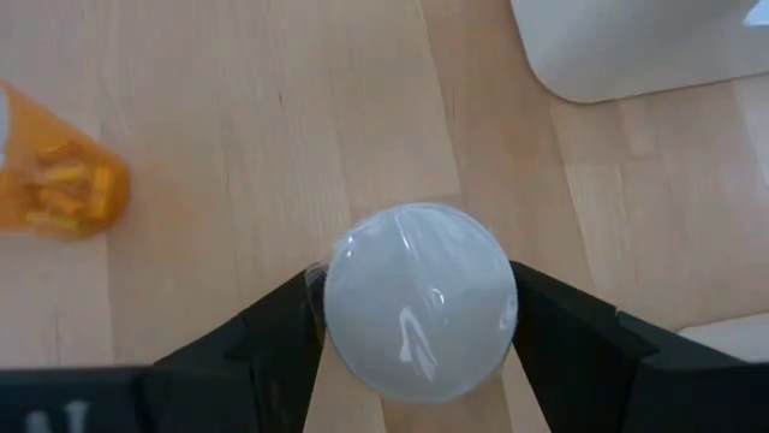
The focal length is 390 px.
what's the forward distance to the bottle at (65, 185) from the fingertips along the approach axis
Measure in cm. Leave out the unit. 3.2
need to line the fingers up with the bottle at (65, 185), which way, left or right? left
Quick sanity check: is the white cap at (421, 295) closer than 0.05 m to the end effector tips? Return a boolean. true
